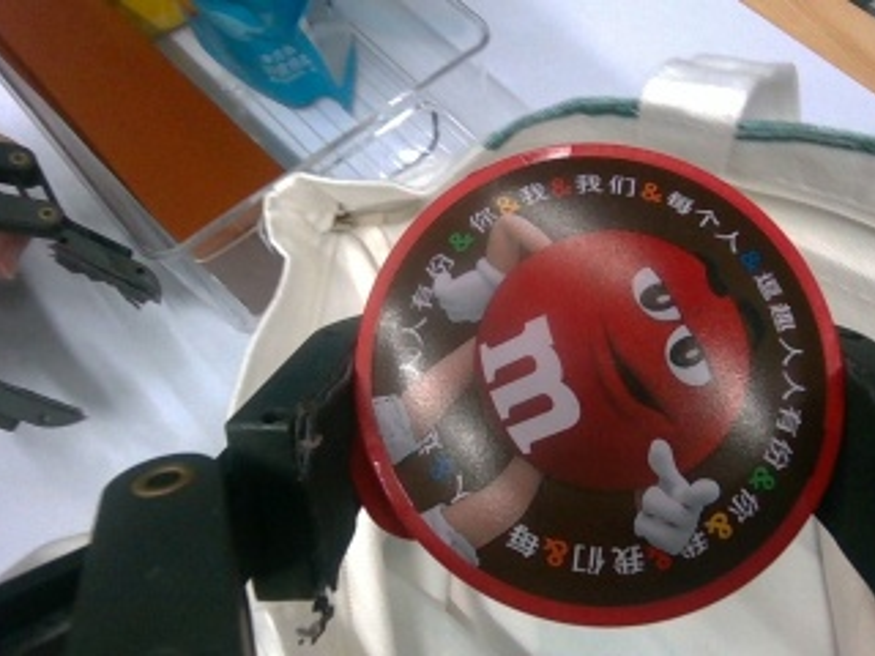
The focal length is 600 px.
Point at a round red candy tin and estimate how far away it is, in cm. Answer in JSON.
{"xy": [600, 375], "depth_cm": 8.2}
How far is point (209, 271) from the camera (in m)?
0.218
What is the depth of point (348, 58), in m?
0.309
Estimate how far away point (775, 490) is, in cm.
7.9
